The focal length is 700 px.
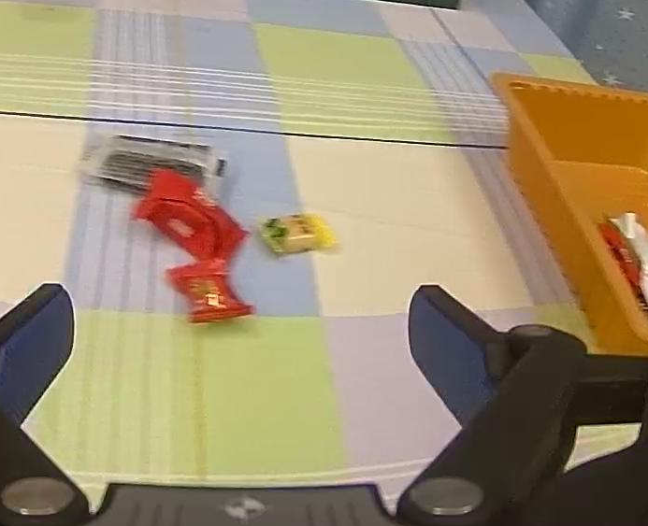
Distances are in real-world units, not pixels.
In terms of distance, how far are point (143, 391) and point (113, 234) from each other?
11.2 centimetres

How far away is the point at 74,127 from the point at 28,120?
3.4 centimetres

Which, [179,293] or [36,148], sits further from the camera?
[36,148]

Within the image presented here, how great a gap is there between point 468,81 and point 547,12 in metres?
0.407

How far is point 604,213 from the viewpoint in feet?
1.770

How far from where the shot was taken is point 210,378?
1.162 feet

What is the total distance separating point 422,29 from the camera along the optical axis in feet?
2.313

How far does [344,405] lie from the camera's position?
363 millimetres

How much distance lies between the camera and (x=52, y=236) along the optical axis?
39.1 centimetres

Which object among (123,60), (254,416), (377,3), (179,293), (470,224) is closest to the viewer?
(254,416)

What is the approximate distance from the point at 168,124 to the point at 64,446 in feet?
0.872

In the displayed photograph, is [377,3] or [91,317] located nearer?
[91,317]

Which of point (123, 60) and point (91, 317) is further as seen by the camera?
point (123, 60)

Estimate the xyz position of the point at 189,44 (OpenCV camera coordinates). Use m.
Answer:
(-0.116, -0.188, 0.576)

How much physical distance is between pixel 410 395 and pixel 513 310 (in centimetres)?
10.6

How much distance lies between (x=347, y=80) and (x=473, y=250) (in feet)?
0.688

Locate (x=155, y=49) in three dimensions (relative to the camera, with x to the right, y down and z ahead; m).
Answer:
(-0.141, -0.179, 0.556)

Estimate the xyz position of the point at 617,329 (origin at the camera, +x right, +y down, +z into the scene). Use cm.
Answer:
(17.8, 4.6, 39.9)

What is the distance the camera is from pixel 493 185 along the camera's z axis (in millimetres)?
534

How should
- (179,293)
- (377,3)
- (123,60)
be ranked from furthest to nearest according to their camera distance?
(377,3) → (123,60) → (179,293)

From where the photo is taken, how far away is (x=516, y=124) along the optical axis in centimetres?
51.0

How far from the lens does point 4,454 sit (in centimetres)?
6.8

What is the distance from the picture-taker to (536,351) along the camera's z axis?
9.7cm
